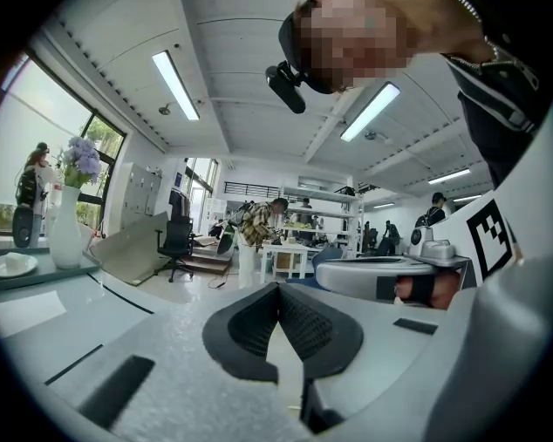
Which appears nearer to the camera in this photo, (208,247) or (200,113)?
(200,113)

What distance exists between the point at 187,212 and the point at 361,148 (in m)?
5.136

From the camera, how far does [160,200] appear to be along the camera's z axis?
2.522 m

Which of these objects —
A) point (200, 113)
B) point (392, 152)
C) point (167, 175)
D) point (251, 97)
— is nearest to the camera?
point (251, 97)

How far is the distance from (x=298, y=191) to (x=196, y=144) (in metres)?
2.911

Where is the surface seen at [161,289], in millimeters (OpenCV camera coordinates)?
(-1505, 915, 1295)

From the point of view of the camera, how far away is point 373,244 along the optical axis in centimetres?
542.3

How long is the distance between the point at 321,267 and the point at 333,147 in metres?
3.299

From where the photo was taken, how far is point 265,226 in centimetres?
160.6

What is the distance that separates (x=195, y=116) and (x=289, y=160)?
2.253m

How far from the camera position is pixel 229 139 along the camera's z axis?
266.7 cm

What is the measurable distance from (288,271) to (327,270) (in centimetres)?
255.6

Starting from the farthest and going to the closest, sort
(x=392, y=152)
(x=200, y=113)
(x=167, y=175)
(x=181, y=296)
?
(x=167, y=175) → (x=392, y=152) → (x=200, y=113) → (x=181, y=296)

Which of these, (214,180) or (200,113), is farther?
(214,180)

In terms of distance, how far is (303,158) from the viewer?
3197 millimetres

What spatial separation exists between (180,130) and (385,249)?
15.789ft

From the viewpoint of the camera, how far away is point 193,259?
247.6 cm

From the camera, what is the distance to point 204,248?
9.853 feet

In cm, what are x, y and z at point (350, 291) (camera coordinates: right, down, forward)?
(6.4, 6.1, 9.8)

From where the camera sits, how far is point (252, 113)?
191.8cm

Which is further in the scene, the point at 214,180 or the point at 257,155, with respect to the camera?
the point at 214,180

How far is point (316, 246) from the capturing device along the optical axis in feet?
9.123

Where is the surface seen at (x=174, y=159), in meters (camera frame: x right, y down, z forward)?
(-3.126, -1.882, 3.197)
